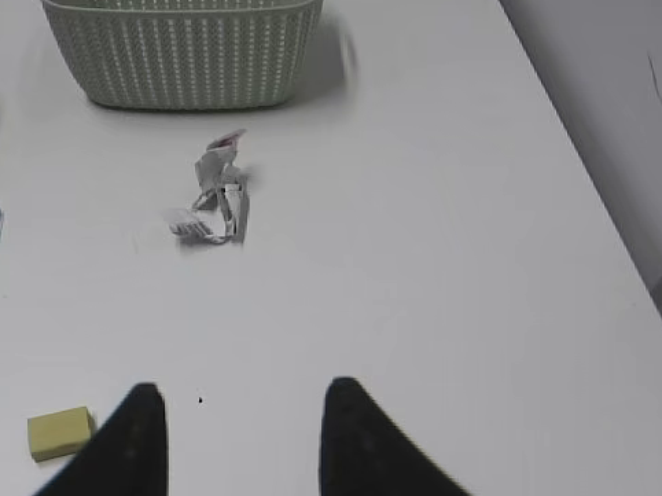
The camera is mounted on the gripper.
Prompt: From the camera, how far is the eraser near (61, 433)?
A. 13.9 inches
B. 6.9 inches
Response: A. 13.9 inches

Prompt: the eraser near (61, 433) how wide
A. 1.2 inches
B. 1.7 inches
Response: A. 1.2 inches

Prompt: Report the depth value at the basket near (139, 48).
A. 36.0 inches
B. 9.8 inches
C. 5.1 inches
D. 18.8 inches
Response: D. 18.8 inches

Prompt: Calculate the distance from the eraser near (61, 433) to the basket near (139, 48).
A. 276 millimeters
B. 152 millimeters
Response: A. 276 millimeters

